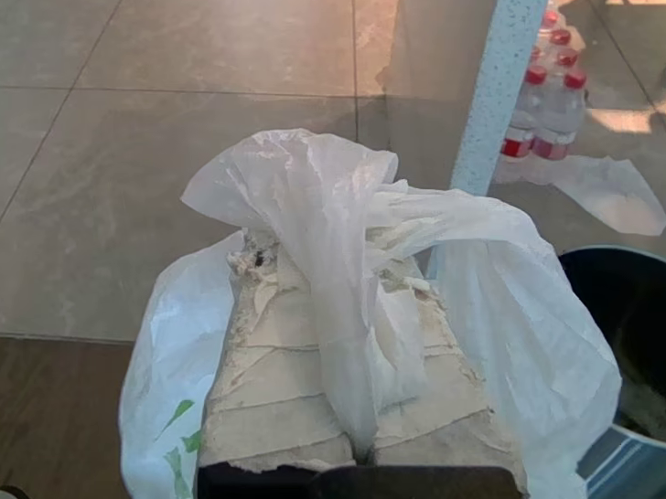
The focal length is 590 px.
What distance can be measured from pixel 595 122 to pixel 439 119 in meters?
0.76

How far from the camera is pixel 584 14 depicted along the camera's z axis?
1.61 m

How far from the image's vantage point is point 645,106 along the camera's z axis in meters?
1.36

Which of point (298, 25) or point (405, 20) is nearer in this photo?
point (405, 20)

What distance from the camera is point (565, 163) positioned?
1191 mm

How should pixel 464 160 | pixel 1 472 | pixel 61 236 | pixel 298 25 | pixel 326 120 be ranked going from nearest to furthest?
pixel 464 160 → pixel 1 472 → pixel 61 236 → pixel 326 120 → pixel 298 25

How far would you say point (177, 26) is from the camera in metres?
1.44

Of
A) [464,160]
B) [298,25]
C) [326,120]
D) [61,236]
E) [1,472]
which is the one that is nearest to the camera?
[464,160]

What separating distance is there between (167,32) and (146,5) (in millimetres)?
163

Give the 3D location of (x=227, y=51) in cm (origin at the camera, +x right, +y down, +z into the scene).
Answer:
(-25.3, -47.3, 137.3)

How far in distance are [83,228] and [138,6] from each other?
80.2 centimetres

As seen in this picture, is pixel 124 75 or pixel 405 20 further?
pixel 124 75

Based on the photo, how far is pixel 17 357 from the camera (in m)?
0.82

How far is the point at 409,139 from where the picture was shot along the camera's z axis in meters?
0.92

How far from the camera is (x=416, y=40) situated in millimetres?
867

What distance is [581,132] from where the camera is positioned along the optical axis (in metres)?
1.28

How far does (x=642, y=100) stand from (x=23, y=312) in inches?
52.73

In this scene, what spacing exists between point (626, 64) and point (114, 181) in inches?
48.18

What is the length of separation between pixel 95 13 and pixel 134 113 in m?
0.47

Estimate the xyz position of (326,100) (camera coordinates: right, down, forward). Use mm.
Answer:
(-17, -322, 1262)

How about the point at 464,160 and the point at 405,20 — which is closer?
the point at 464,160

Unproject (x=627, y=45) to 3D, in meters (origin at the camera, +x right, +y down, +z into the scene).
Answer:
(0.731, -0.513, 1.527)

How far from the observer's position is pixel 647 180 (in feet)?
3.93
